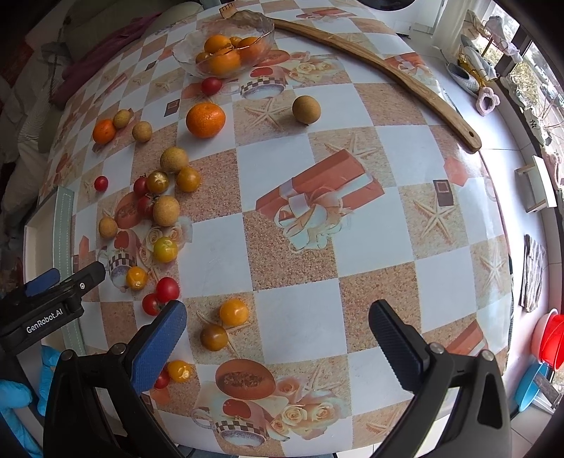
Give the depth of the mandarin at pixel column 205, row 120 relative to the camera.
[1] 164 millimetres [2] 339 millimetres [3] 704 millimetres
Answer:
1
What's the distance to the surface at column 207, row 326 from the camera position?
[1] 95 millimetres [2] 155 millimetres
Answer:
2
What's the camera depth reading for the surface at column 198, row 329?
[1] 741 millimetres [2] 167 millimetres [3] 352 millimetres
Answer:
2
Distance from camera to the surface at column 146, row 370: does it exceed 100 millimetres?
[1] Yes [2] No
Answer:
2
